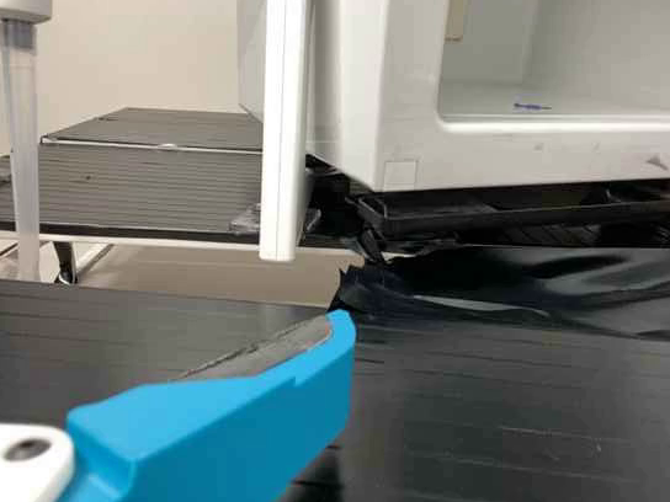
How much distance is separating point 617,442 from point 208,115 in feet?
2.322

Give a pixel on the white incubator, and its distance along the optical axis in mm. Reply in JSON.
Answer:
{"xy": [402, 139], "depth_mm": 283}

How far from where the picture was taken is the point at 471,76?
593 mm

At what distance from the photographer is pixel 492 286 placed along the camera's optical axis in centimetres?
30.9

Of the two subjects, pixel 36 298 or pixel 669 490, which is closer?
pixel 669 490

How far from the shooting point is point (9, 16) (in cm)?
27.1

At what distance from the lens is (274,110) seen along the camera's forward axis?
0.886ft

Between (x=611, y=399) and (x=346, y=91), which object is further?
(x=346, y=91)

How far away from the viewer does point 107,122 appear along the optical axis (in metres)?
0.691

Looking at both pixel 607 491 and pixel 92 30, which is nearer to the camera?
pixel 607 491

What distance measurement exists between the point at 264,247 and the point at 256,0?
0.244m

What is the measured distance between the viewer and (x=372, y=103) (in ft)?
0.902

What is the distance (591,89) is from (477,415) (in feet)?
1.378

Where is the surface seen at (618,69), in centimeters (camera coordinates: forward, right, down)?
(48.5, 24.9, -15.9)

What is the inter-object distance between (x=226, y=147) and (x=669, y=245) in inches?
16.84

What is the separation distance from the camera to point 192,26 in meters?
1.027

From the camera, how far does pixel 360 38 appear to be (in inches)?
10.84

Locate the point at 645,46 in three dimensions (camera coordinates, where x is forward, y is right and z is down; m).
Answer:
(0.460, 0.259, -0.171)
